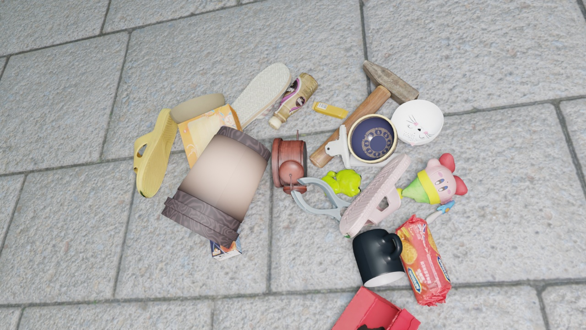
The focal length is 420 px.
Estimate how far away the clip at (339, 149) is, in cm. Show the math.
Edges: (341, 124), (347, 168)
Real span across the view ~ 10.4 cm
Span in pixels = sqrt((347 - 341)**2 + (168 - 124)**2) = 44 px
Distance from the camera = focal length * real span / span in pixels = 420 * 10.4 / 44 = 99.3 cm
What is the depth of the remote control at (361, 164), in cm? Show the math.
Edges: (350, 155), (399, 154)
Real span across the view ~ 11.7 cm
Span in pixels = sqrt((399 - 350)**2 + (155 - 154)**2) = 49 px
Distance from the camera = focal length * real span / span in pixels = 420 * 11.7 / 49 = 100.3 cm
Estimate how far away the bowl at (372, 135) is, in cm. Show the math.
Edges: (347, 138), (397, 138)
Real span across the view ~ 11.4 cm
Span in pixels = 397 - 347 = 50 px
Distance from the camera = focal length * real span / span in pixels = 420 * 11.4 / 50 = 95.8 cm
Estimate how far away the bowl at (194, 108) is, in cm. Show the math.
Edges: (171, 117), (223, 95)
Real span across the view ~ 15.2 cm
Span in pixels = sqrt((223 - 171)**2 + (117 - 95)**2) = 56 px
Distance from the camera = focal length * real span / span in pixels = 420 * 15.2 / 56 = 114.0 cm
